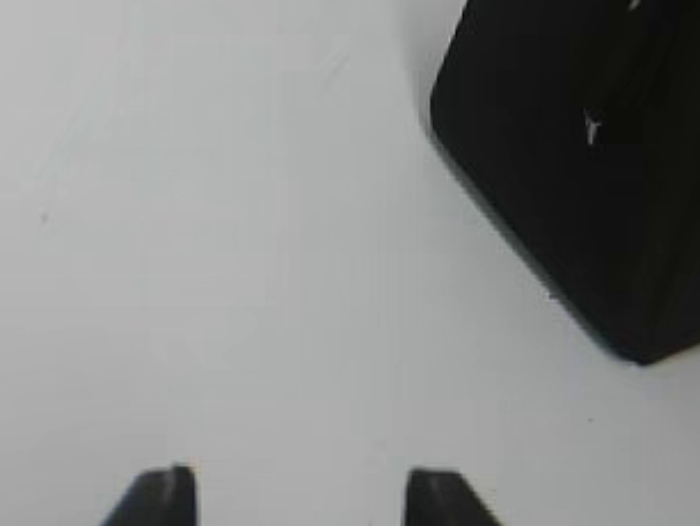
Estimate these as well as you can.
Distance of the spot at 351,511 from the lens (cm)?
37.6 cm
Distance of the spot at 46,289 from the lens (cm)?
42.8 cm
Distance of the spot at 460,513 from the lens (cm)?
10.6 cm
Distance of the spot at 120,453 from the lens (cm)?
38.2 cm
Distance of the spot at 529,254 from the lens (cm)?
46.7 cm
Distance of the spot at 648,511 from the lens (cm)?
38.9 cm
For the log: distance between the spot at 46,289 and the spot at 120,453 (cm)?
8.1 cm
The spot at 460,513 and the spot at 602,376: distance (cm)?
33.3 cm
